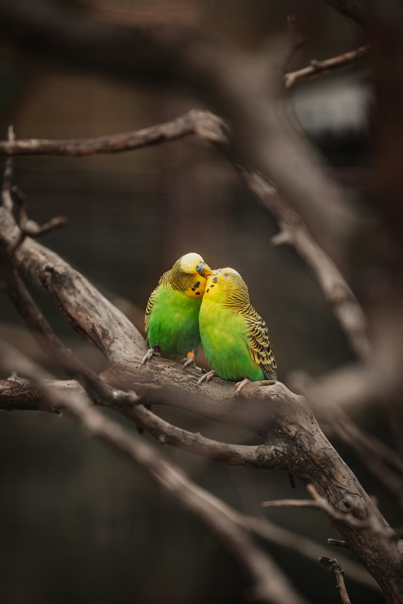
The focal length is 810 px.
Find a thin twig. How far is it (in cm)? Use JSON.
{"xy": [325, 66], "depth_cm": 77.9}
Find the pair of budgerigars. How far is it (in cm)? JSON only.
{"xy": [209, 322], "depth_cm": 76.8}
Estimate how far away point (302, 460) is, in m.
0.716
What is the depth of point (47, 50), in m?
0.420
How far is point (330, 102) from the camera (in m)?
0.949
